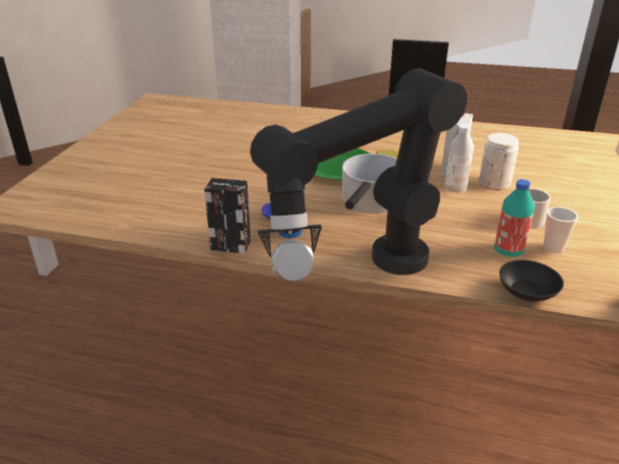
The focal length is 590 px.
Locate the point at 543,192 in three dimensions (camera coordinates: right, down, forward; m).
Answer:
(0.590, -0.099, 1.523)

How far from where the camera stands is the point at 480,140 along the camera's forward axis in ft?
6.46

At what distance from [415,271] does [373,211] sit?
27.8cm

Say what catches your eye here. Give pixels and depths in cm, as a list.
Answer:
- can [292,260]: 119.4 cm
- jar [498,161]: 163.2 cm
- bottle [515,220]: 135.9 cm
- bowl [531,280]: 132.3 cm

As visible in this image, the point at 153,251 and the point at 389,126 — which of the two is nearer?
the point at 389,126

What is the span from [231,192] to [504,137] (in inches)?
31.22

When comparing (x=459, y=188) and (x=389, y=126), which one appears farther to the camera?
(x=459, y=188)

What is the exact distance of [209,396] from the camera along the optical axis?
2.17 meters

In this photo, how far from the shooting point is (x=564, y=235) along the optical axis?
138.7cm

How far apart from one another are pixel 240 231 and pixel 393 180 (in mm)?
374

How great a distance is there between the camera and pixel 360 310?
258.6cm

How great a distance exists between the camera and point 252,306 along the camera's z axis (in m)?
2.60

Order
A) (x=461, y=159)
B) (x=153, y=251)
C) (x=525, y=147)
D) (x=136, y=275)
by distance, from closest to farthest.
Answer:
(x=153, y=251) → (x=461, y=159) → (x=525, y=147) → (x=136, y=275)

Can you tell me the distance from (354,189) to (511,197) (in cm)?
39.5

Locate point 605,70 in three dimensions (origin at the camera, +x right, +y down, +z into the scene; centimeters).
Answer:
(124.7, -68.3, 254.9)

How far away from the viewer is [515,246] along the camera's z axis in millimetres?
1393

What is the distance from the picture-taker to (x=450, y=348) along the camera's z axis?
239.4 centimetres

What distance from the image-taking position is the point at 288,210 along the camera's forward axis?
1.17 m
